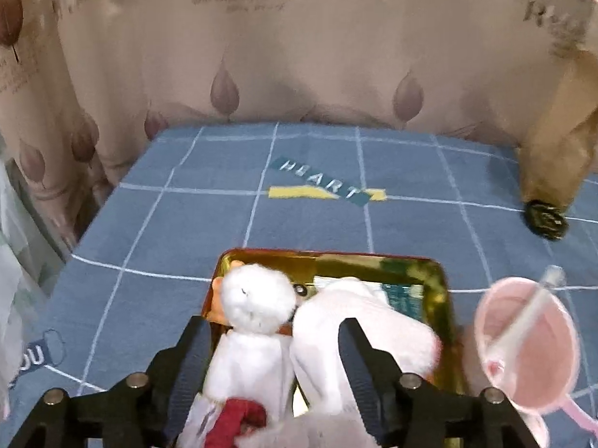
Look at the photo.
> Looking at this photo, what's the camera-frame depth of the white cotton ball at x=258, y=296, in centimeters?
From the lens, the white cotton ball at x=258, y=296 is about 16.6 cm away.
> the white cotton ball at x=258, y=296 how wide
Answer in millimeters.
Side to side, the width of the white cotton ball at x=258, y=296 is about 45 mm.
